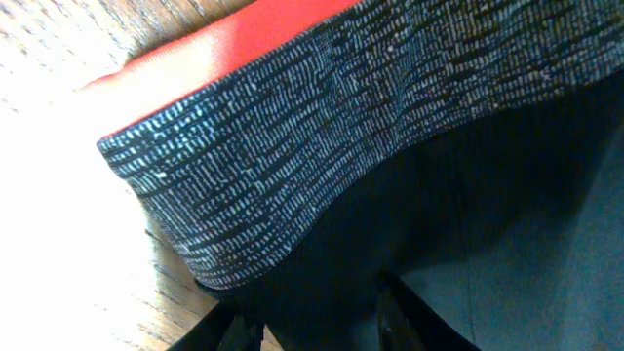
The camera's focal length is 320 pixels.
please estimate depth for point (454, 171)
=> 10.0 centimeters
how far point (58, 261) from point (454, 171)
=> 11.3 centimeters
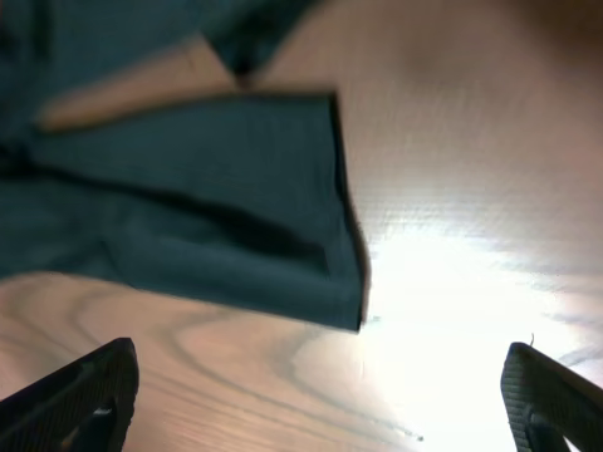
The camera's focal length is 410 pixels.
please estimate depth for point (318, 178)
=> 21.1 centimeters
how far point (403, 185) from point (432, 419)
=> 13.1 centimeters
